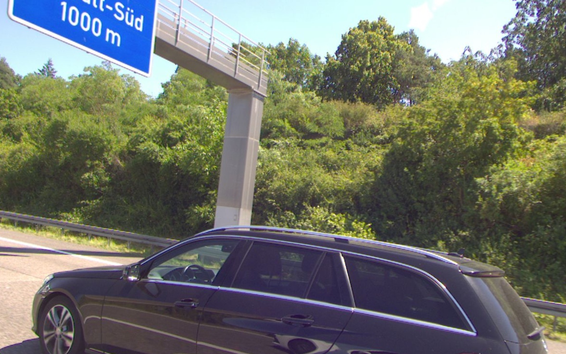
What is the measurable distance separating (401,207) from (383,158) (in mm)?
2000

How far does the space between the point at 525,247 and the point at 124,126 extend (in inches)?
1088

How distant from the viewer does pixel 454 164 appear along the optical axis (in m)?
17.6

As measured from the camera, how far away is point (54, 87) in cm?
5331

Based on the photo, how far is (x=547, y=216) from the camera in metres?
15.7

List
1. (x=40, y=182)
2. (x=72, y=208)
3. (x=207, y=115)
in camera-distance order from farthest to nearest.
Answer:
(x=40, y=182) > (x=72, y=208) > (x=207, y=115)

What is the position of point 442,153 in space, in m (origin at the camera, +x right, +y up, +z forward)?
(6.24, 0.86, 18.56)

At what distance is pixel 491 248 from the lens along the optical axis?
49.4ft

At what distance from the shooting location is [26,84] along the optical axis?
54667 millimetres

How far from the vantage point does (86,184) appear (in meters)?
27.0

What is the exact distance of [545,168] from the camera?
16.3 meters

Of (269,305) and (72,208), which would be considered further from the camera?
(72,208)

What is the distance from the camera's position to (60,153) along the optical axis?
28.7m

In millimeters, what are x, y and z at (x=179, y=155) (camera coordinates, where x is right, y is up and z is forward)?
(-4952, 965, 23241)

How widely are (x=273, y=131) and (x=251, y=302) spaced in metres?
25.5

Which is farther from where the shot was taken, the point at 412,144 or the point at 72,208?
the point at 72,208

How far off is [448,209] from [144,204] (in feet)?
48.5

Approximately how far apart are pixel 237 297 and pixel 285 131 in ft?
80.3

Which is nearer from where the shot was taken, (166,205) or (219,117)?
(219,117)

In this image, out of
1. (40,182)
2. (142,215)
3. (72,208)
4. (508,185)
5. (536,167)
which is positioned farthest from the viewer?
(40,182)

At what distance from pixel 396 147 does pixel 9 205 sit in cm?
2521

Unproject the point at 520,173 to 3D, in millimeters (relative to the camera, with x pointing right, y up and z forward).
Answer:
(8025, 116, 15881)

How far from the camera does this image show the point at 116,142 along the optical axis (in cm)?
2897
